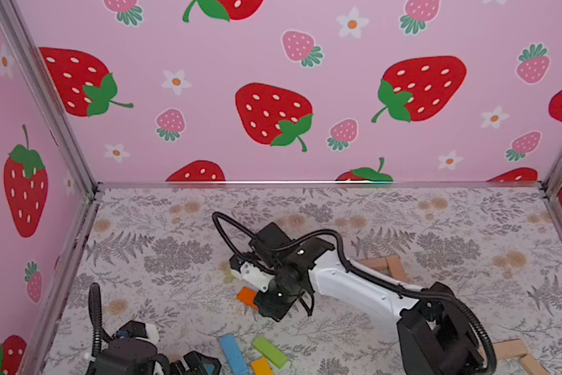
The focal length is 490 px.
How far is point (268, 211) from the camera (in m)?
1.182
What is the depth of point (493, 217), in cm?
117.4
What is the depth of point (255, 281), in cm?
92.3
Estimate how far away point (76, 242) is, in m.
1.175
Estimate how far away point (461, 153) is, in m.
1.206
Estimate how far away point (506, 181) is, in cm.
127.6
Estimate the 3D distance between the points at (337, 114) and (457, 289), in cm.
47.1
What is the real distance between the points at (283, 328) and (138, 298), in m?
0.315
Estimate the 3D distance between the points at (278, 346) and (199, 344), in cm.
15.7
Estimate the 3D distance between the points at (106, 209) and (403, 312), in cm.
83.9
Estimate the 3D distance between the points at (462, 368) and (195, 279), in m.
0.607
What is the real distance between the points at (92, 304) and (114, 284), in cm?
48.3
